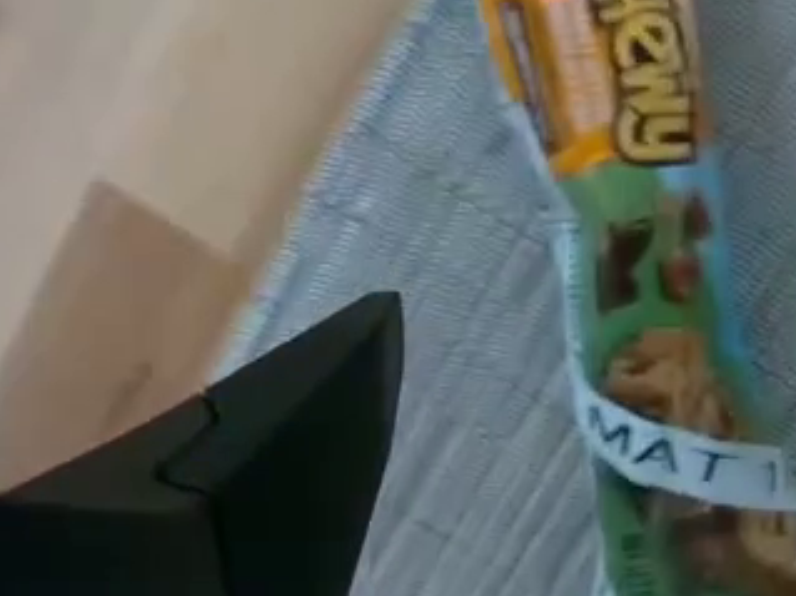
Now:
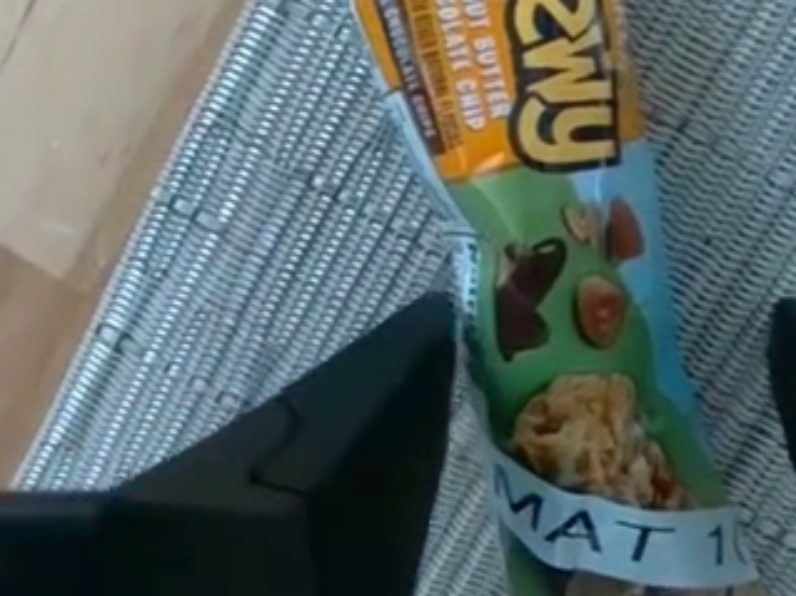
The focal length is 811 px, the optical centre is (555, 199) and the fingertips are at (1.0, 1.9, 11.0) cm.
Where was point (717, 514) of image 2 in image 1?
[771, 452]
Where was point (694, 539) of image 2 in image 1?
[754, 468]
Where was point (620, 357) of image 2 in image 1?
[695, 316]
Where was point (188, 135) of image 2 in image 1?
[335, 141]
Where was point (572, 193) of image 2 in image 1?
[658, 184]
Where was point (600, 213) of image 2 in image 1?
[679, 201]
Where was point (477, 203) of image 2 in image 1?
[584, 190]
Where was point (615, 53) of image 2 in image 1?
[692, 76]
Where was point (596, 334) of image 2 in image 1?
[677, 295]
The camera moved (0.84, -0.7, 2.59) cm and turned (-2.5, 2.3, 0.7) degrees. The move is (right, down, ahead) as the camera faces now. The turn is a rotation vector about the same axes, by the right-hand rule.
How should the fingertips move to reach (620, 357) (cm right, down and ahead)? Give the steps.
Same point in image 1: (695, 316)
Lens distortion: small
Without the rotation = (695, 316) rotated by (2.5, -2.3, -0.7) degrees = (662, 278)
Shift in y = 278 - 357 = -79 px
Pixels from centre = 278 - 199 = 79 px
Depth = (focal length * move down - pixels from centre * move ahead) / shift = (811 * (-0.7) - 79 * 2.59) / (-79) = (-567.7 - 204.61) / (-79) = -772.31 / (-79) = 9.8 cm
Right of the camera = (x - centre x) * depth / focal length = (620 - 555) * 9.8 / 811 = 0.8 cm
Down from the camera = (y - centre y) * depth / focal length = (357 - 199) * 9.8 / 811 = 1.9 cm
From the fingertips = (right, down, depth) - fingertips = (0.8, 1.9, 9.8) - (1.0, 1.9, 11.0) = (-0.2, 0.0, -1.2) cm
Between the fingers? yes
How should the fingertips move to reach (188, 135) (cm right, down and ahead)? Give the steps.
Same point in image 1: (335, 141)
Lens distortion: small
Without the rotation = (335, 141) rotated by (2.5, -2.3, -0.7) degrees = (298, 107)
Shift in x = 298 - 188 = 110 px
Pixels from centre = 298 - 555 = -257 px
Depth = (focal length * move right - pixels from centre * move ahead) / shift = (811 * 0.84 - (-257) * 2.59) / 110 = (681.24 - (-665.63)) / 110 = 1346.87 / 110 = 12.2 cm
Right of the camera = (x - centre x) * depth / focal length = (188 - 555) * 12.2 / 811 = -5.5 cm
Down from the camera = (y - centre y) * depth / focal length = (135 - 199) * 12.2 / 811 = -1.0 cm
From the fingertips = (right, down, depth) - fingertips = (-5.5, -1.0, 12.2) - (1.0, 1.9, 11.0) = (-6.5, -2.9, 1.2) cm
Between the fingers? no
